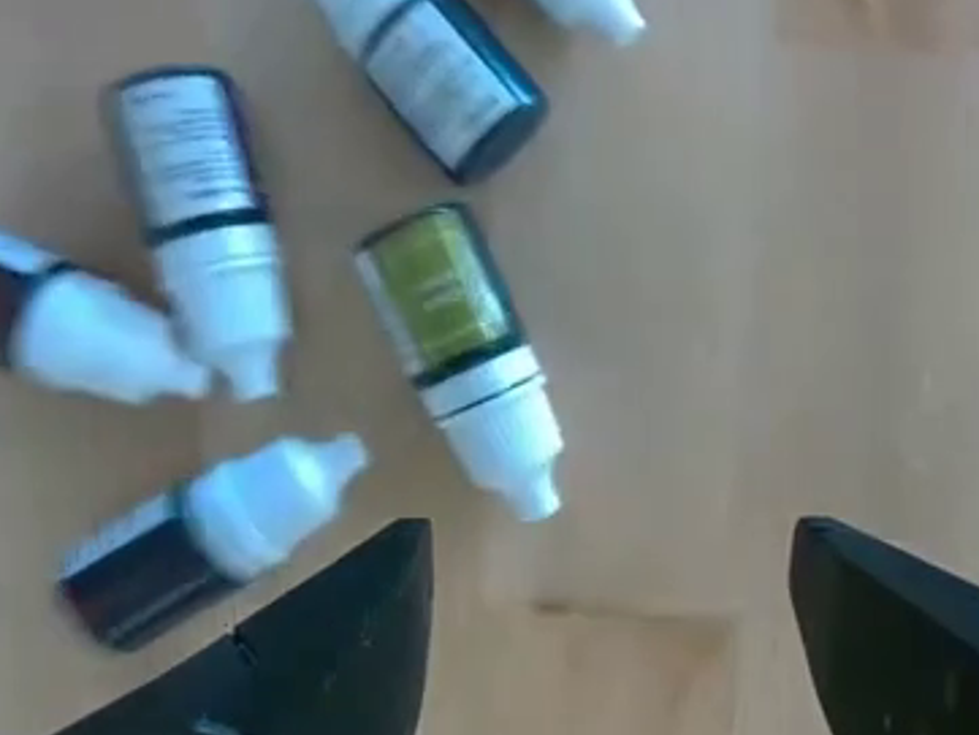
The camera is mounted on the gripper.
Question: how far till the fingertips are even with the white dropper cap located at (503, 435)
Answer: 2.5 cm.

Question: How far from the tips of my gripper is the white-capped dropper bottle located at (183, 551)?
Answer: 6.8 cm.

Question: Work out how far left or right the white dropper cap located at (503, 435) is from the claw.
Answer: Left 1.8 cm.

